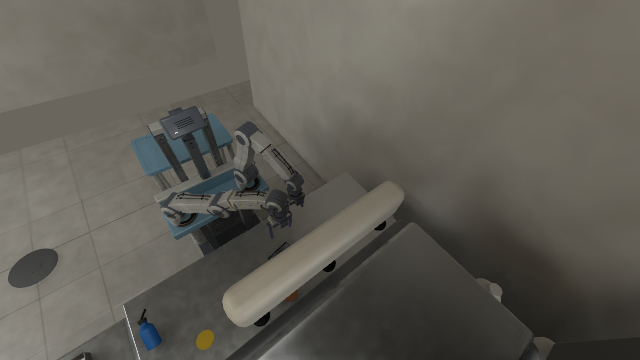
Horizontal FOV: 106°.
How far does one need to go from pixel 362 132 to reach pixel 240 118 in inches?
81.45

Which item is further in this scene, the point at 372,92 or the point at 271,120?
the point at 271,120

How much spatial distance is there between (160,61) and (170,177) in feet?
7.222

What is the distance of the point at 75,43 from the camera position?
2992 mm

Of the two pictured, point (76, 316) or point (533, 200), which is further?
point (76, 316)

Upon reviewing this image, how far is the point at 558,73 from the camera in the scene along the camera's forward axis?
885 millimetres

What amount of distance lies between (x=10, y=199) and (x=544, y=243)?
4244mm

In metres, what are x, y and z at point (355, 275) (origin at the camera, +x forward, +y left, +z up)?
(0.813, -0.119, -0.321)

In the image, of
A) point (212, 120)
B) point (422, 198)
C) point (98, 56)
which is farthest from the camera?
point (98, 56)

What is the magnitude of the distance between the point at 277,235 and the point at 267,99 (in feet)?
6.972

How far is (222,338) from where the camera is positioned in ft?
3.614

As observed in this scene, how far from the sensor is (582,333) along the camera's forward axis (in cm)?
125.0

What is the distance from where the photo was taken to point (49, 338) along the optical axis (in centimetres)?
173.1

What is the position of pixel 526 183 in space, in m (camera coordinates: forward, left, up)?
(1.137, -0.970, -0.016)

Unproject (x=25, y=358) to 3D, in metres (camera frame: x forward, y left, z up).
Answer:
(1.656, 2.015, -1.221)

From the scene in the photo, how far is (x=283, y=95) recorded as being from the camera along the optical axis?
8.674 feet

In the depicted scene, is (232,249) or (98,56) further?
(98,56)

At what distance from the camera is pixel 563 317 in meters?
1.291

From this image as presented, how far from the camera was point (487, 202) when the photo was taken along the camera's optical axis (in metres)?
1.334

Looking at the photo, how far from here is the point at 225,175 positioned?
1.387 meters

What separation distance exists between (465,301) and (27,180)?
12.671 ft

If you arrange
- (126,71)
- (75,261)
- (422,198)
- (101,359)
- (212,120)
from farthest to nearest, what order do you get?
1. (126,71)
2. (75,261)
3. (422,198)
4. (212,120)
5. (101,359)

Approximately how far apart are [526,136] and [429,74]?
531 mm
